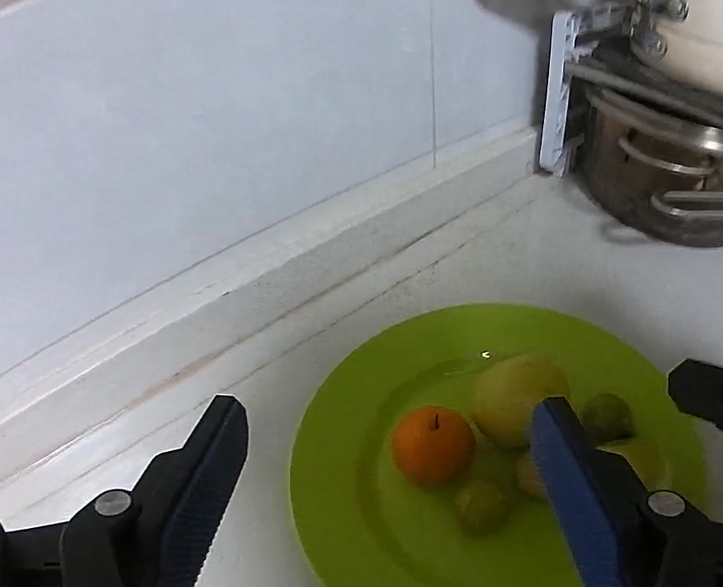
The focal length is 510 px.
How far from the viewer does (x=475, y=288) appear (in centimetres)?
35.9

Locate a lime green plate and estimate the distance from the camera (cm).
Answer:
(395, 571), 20.6 cm

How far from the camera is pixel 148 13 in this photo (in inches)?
8.11

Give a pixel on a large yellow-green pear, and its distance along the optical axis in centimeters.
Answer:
[519, 398], 22.7 centimeters

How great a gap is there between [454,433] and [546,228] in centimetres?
24.1

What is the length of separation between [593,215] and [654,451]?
10.73 inches

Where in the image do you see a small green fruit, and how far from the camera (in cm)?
(609, 416), 22.1 cm

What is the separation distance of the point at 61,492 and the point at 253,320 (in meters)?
0.175

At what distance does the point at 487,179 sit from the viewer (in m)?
0.427

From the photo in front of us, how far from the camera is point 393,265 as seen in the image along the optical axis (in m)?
0.386

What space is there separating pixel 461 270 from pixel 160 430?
24.2cm

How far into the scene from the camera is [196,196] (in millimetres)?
282

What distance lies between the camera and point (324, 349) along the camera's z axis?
0.329m

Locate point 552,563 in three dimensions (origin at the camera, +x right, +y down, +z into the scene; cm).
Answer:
(8.9, 13.0, 20.3)

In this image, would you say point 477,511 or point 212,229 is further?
point 212,229

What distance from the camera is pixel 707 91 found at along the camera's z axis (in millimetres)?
300

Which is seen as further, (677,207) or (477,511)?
(677,207)

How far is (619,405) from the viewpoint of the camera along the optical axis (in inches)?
8.84

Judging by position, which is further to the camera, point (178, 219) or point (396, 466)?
point (178, 219)

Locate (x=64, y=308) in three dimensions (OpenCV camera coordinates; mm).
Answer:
(-173, 10, 257)
